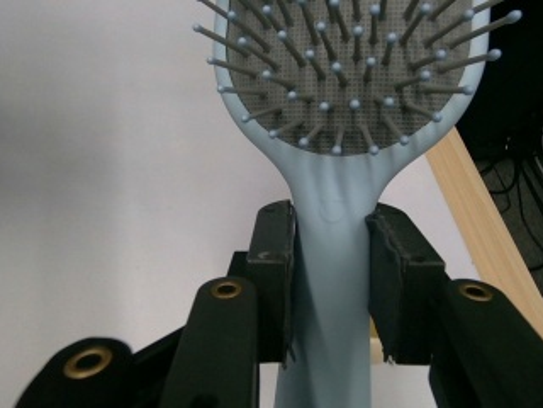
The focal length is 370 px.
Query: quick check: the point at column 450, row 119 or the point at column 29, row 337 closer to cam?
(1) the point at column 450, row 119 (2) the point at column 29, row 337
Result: 1
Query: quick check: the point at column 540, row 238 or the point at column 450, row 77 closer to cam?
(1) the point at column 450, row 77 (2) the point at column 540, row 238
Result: 1
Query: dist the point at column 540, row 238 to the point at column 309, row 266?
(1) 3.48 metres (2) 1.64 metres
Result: 2
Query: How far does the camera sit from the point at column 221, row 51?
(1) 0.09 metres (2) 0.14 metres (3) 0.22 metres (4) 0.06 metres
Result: 1
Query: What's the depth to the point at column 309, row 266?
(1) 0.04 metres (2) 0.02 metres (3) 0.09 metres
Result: 3
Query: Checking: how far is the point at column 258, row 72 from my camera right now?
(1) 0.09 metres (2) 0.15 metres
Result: 1
